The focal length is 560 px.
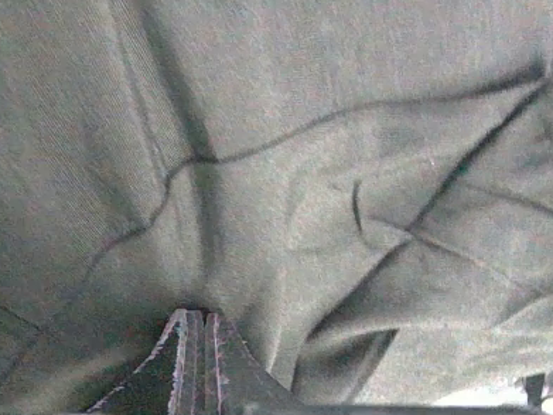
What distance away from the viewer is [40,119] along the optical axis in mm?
116

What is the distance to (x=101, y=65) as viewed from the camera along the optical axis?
0.382ft

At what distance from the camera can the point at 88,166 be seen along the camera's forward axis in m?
0.123

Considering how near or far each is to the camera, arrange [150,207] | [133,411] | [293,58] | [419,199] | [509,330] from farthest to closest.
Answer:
[509,330]
[419,199]
[293,58]
[150,207]
[133,411]

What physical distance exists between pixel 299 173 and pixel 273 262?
0.026 meters

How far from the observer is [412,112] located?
0.593 feet

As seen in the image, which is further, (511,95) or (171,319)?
(511,95)

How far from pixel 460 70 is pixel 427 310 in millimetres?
83

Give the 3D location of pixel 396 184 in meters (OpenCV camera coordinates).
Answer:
(0.039, -0.007, 0.189)

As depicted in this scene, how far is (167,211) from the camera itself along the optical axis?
0.452ft

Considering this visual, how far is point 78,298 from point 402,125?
0.110 meters

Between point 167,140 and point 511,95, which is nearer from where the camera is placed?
point 167,140

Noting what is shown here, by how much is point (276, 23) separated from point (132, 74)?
0.043 metres

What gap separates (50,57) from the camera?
0.114 m

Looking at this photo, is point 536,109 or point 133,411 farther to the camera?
point 536,109

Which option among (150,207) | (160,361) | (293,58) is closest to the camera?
(160,361)

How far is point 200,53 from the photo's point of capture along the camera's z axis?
5.27 inches

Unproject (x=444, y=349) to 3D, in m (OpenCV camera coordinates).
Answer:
(0.068, 0.058, 0.229)

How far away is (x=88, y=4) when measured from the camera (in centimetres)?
11.3

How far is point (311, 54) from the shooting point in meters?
0.156

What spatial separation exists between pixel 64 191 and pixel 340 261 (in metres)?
0.098

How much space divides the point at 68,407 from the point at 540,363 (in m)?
0.214

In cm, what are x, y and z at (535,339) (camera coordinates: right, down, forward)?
(11.1, 5.7, 24.8)
